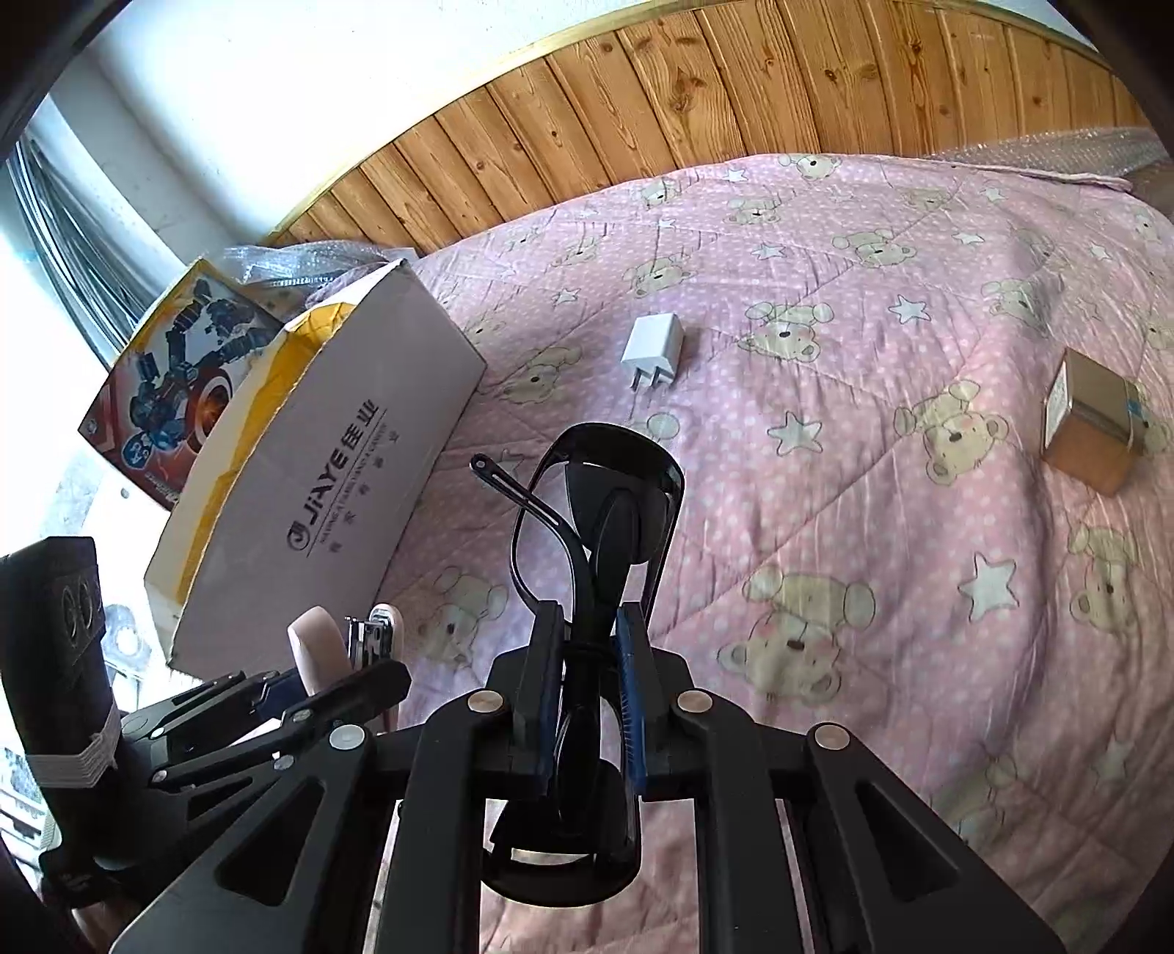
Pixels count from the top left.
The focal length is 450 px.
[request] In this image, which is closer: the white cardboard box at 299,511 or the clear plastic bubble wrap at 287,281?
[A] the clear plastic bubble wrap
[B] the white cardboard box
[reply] [B]
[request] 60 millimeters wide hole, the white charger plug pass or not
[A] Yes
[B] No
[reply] [A]
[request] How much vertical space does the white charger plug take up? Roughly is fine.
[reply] 18 millimeters.
